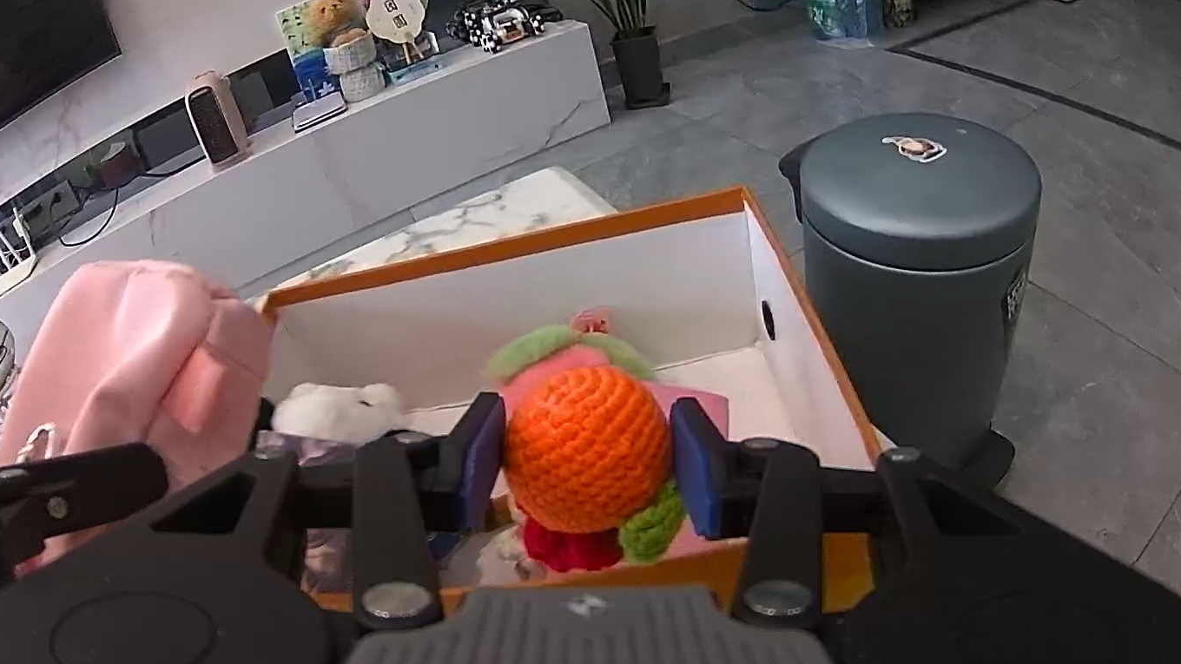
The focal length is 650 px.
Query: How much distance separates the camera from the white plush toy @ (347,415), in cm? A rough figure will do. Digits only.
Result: 29
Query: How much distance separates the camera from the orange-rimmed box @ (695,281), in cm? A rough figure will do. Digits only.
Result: 38
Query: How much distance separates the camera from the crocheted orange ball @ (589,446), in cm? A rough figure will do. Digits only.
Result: 12
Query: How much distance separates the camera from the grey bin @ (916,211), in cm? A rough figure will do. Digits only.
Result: 50
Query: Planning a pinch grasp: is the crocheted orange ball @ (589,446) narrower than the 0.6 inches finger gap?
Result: No
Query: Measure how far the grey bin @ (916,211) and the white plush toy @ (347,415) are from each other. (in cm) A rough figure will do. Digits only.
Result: 46
